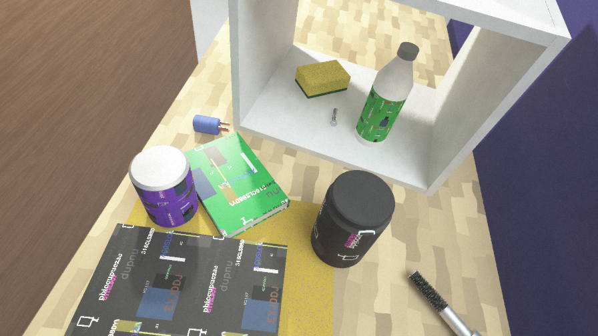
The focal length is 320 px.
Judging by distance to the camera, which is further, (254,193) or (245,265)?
(254,193)

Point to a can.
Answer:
(165, 185)

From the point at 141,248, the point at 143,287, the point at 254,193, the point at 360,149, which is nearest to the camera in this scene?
the point at 143,287

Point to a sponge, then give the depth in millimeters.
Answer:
(322, 79), 660 millimeters

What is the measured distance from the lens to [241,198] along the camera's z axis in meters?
0.499

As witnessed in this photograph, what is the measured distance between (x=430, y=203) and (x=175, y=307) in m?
0.438

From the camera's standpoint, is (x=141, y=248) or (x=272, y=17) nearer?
(x=141, y=248)

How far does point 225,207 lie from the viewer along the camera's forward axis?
48.6 cm

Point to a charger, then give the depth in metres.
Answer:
[209,125], 0.573 metres

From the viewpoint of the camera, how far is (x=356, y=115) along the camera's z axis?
663 mm

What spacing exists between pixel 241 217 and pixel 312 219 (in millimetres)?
114

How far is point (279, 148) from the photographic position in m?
0.599

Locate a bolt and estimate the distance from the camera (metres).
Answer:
(442, 307), 0.439 metres

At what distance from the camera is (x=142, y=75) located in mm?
1091

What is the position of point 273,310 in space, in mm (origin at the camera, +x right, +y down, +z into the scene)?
(-32, 181, 406)

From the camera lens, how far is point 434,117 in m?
0.691

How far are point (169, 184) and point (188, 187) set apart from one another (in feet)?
0.120

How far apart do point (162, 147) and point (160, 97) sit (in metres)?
0.936

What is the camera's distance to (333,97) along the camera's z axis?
68.6cm

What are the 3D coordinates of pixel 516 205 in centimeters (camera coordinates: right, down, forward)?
(42.1, 7.2, 61.7)

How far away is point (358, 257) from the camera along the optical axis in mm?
442
